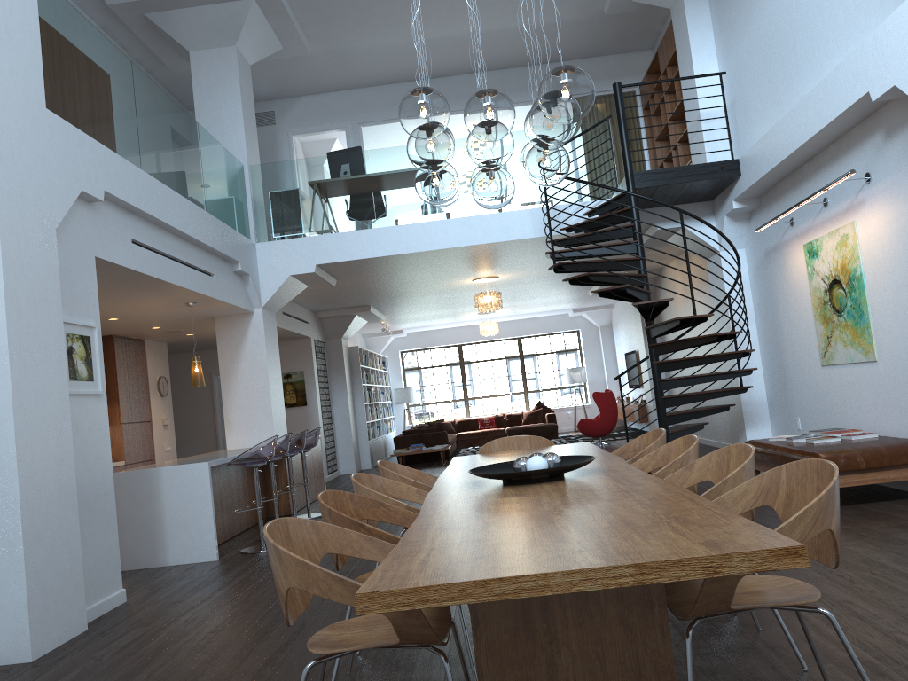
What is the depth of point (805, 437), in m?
6.738
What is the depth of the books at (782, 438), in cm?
707.8
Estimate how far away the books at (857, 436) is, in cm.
645.5
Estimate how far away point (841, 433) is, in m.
6.764
